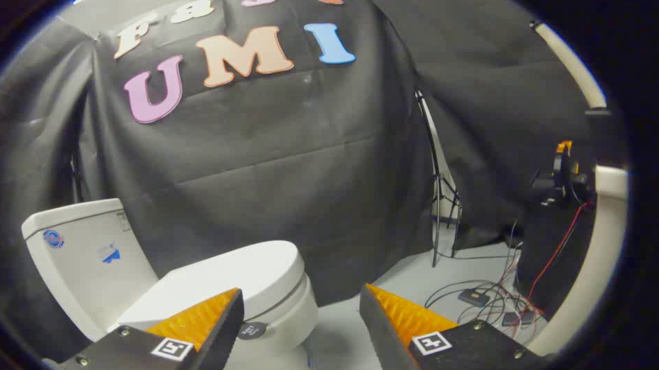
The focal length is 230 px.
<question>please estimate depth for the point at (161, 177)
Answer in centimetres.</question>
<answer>Roughly 73.5 centimetres.</answer>
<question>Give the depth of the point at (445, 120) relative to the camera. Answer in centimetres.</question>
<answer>Roughly 96.1 centimetres.</answer>
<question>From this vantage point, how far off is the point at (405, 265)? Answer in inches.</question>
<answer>Roughly 43.3 inches.</answer>
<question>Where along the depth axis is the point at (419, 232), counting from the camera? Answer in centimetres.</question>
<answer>Roughly 109.6 centimetres.</answer>
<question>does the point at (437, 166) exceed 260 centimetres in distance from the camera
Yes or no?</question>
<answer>No.</answer>
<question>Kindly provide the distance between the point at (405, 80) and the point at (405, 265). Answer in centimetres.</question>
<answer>Roughly 106.2 centimetres.</answer>
